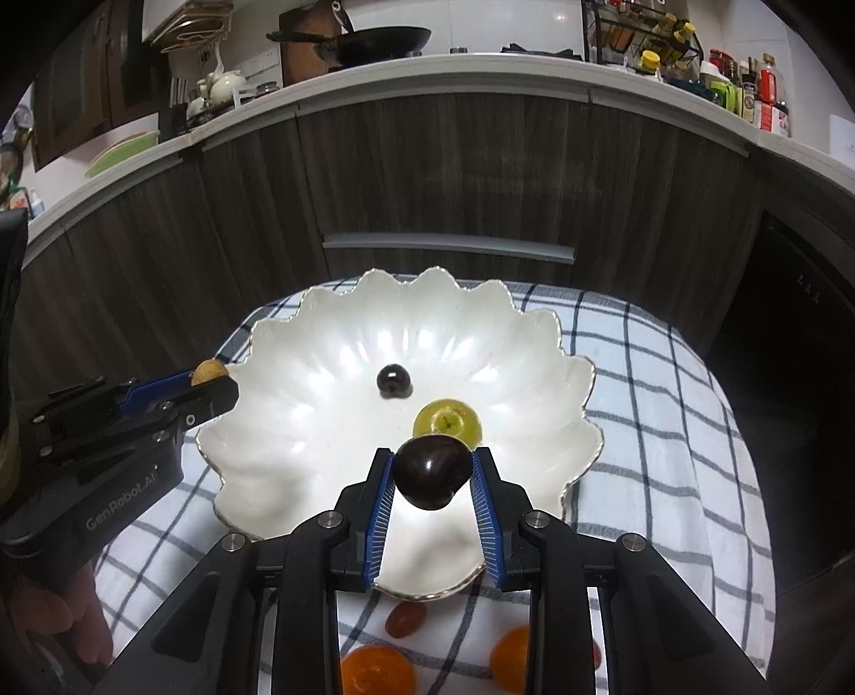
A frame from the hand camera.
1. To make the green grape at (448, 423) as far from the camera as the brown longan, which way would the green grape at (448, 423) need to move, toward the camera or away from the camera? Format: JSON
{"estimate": "toward the camera"}
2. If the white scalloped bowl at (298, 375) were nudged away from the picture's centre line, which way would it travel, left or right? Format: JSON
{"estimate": "left"}
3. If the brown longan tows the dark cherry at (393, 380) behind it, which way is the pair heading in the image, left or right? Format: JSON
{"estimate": "left"}
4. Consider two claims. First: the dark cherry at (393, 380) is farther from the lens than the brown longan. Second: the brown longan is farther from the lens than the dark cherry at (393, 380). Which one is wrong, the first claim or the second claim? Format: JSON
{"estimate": "the second claim"}
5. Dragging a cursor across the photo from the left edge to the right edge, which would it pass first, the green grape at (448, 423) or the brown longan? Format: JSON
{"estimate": "the brown longan"}
